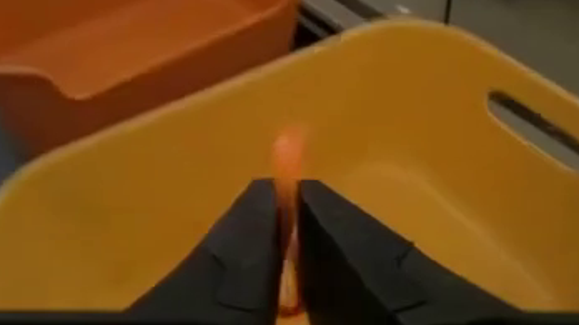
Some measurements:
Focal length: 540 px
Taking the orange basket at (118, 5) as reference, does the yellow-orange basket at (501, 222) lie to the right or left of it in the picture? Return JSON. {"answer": "right"}
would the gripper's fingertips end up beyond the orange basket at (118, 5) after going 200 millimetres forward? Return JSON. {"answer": false}
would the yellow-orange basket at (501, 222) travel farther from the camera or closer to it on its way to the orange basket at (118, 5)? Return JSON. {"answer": "farther"}
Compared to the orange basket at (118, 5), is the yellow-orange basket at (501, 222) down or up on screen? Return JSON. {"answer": "down"}
